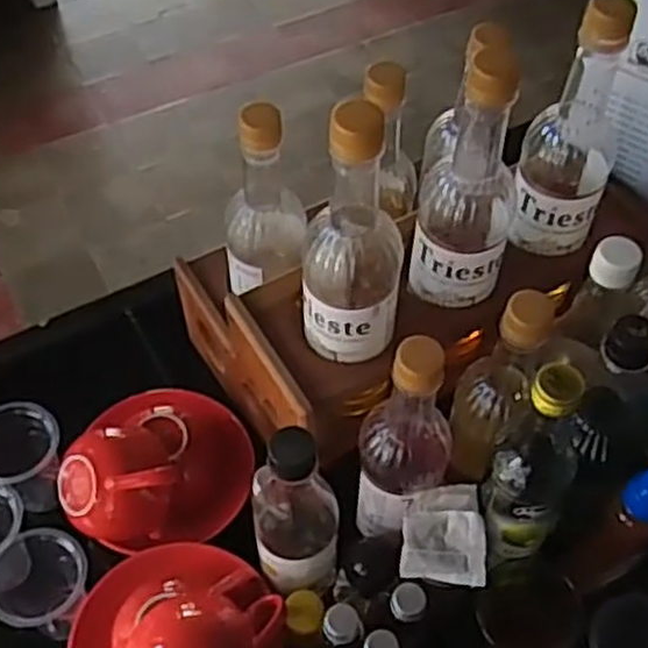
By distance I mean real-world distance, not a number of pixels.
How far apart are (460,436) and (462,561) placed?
0.091 meters

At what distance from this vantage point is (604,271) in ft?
1.861

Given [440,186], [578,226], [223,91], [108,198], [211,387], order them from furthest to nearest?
[223,91], [108,198], [211,387], [578,226], [440,186]

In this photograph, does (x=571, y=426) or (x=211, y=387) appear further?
(x=211, y=387)

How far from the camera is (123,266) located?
6.326 ft

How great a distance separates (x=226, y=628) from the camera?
1.940 feet

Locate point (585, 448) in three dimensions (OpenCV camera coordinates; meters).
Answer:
(0.183, 0.087, 0.588)

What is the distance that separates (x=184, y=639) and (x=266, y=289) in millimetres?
258

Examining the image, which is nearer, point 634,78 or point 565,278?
point 634,78

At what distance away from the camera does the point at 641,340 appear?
1.691ft

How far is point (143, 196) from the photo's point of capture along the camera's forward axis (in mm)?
2057

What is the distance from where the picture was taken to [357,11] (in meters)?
2.396

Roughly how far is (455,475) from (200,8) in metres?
2.136

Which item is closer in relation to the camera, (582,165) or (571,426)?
(571,426)

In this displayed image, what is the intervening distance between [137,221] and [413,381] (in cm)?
159.1

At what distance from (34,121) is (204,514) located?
1.745 meters

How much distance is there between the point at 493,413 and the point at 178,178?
161.2cm

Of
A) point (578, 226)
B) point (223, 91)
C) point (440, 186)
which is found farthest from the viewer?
point (223, 91)

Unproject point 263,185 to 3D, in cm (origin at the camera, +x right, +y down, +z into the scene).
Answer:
(-4.6, -10.5, 65.3)

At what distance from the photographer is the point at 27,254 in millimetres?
1966

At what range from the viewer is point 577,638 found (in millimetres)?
596

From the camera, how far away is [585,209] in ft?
2.063

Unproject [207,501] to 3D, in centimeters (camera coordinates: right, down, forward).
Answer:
(-10.1, 15.4, 73.4)
